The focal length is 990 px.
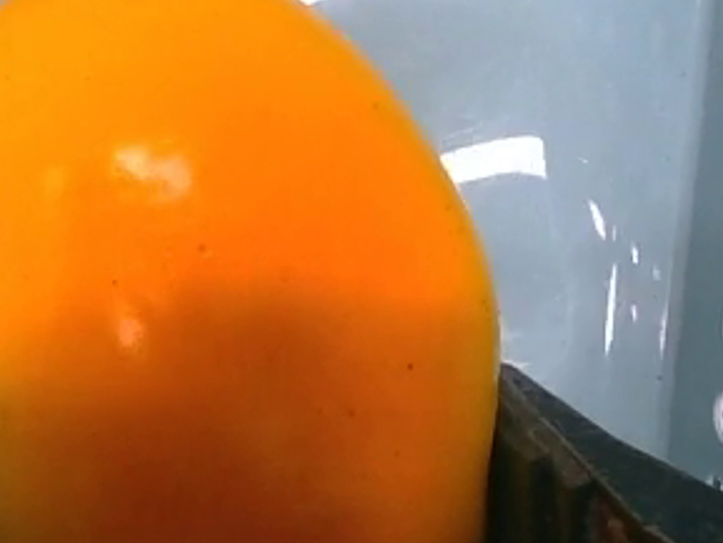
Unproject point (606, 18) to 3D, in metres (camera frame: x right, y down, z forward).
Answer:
(0.040, -0.042, 0.165)

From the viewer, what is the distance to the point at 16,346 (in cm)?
9.1

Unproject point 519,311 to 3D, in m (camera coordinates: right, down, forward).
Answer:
(0.027, 0.007, 0.175)

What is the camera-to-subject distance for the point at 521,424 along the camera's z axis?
0.388ft

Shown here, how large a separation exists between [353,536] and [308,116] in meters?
0.042

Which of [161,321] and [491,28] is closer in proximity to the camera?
[161,321]

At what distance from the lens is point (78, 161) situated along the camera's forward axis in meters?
0.089

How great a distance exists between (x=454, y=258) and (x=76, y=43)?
0.142 feet

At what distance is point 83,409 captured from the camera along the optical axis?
91 mm

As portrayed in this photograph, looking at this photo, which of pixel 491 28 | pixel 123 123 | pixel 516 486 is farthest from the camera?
pixel 491 28

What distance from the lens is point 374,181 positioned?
0.097 meters

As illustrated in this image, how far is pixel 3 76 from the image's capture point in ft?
0.307

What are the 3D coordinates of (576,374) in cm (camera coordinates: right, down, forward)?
(3.8, 1.8, 17.8)

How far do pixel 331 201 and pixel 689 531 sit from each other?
43 millimetres

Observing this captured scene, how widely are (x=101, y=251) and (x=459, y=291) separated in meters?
0.037

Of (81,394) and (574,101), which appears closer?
(81,394)

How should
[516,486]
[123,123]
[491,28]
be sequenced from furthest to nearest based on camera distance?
[491,28], [516,486], [123,123]

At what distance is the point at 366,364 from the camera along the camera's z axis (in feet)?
0.314

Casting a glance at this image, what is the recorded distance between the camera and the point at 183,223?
0.295ft

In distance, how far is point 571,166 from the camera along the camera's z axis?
17.0cm
